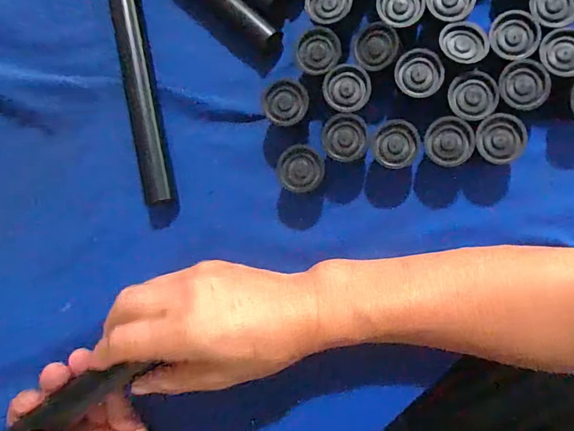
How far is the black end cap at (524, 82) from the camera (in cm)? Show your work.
Edge pixels: (498, 85), (551, 85)
Real span ≈ 3.9 cm
Apparent span = 551 - 498 = 53 px
Focal length ≈ 440 px
Distance = focal length · real span / apparent span = 440 · 3.9 / 53 = 32.4 cm
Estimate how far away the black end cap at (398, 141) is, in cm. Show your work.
Edge pixels: (395, 119), (395, 170)
Real span ≈ 3.8 cm
Apparent span = 170 - 119 = 51 px
Distance = focal length · real span / apparent span = 440 · 3.8 / 51 = 32.8 cm
